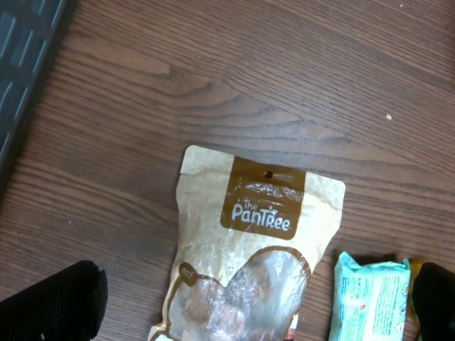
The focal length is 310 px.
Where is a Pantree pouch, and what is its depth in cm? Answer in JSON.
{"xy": [261, 209], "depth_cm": 27.0}
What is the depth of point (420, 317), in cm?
9.0
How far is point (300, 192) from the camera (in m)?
0.282
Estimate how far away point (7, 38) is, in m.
0.178
